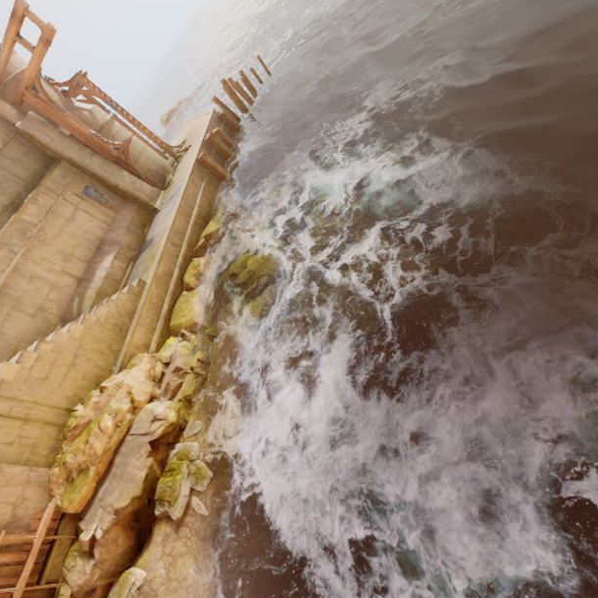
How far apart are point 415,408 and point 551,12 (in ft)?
32.3

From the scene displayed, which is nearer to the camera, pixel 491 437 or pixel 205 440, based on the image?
pixel 491 437

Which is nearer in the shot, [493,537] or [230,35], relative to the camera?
[493,537]

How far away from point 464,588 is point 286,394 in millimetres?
3928

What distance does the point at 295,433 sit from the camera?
6208 millimetres

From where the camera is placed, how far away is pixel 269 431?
657 cm

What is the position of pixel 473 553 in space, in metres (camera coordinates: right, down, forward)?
(2.15, 3.13, 3.94)

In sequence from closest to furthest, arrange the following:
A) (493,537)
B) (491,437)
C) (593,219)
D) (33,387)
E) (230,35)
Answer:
(493,537)
(491,437)
(593,219)
(33,387)
(230,35)

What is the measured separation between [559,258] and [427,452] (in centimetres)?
363

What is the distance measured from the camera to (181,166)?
49.9 feet

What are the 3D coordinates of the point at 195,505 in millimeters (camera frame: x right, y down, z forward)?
(-2137, 4259, 6554)

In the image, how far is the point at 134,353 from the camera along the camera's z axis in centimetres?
898

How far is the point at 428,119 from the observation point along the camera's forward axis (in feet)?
27.7

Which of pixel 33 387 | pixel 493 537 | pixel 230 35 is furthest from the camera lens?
pixel 230 35

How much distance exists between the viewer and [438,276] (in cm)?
582

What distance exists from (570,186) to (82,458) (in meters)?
11.0

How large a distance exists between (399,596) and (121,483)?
583cm

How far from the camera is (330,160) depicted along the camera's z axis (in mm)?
10352

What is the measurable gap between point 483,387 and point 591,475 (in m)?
1.41

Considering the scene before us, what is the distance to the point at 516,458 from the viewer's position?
407cm

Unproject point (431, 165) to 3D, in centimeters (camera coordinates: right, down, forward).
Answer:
(309, -313, 731)

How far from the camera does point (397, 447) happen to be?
502cm
